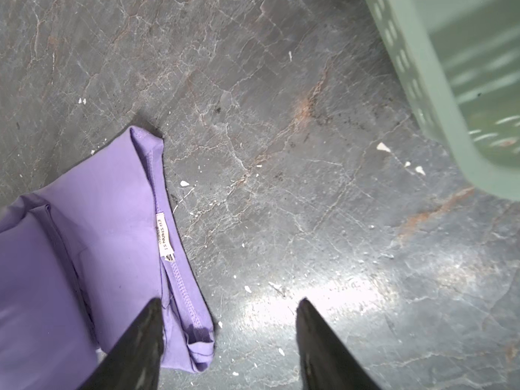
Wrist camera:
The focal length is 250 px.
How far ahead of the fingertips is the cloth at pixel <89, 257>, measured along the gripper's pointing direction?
0.163 m
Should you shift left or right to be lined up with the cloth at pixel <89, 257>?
left
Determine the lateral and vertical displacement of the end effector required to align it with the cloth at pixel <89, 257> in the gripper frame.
left: 0.164 m, down: 0.137 m
